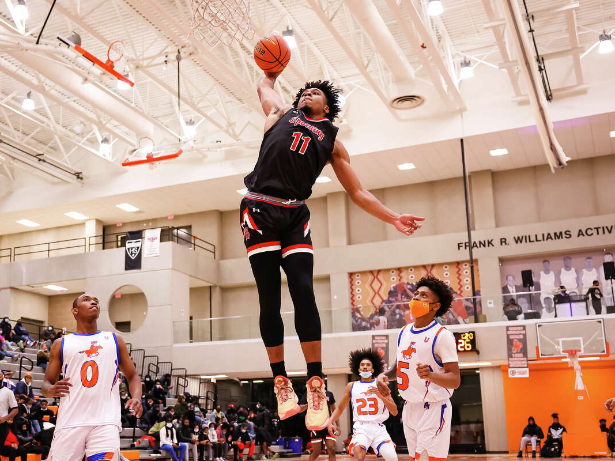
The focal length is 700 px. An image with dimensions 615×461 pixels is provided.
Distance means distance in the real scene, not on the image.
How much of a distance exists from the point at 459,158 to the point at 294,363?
9062 mm

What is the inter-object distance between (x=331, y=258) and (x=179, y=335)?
21.2ft

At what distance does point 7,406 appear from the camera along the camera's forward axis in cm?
1198

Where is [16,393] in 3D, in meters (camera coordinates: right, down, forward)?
(-6.12, 3.44, 14.63)

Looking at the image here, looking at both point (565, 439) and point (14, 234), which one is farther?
point (14, 234)

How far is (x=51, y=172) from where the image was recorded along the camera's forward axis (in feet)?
86.5

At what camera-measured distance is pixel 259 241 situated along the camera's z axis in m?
3.84

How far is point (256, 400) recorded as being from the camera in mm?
26368

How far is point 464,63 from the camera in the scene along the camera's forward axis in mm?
19338

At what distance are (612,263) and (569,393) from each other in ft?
15.0

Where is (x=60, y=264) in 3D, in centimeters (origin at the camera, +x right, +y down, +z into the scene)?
(-980, 134, 2761)

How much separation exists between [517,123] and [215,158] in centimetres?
1066

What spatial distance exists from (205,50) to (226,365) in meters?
11.0

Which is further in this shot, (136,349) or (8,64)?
(136,349)

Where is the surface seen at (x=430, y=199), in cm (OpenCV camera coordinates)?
(471, -118, 2691)

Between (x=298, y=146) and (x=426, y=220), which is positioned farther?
(x=426, y=220)

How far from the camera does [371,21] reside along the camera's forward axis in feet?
56.8

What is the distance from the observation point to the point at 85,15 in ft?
53.9

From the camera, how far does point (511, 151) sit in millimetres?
23809

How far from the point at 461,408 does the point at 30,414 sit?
14297 mm

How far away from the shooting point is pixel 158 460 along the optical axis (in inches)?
667

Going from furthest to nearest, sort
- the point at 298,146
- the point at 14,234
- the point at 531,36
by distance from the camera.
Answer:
the point at 14,234, the point at 531,36, the point at 298,146

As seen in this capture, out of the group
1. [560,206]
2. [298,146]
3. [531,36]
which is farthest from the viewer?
[560,206]
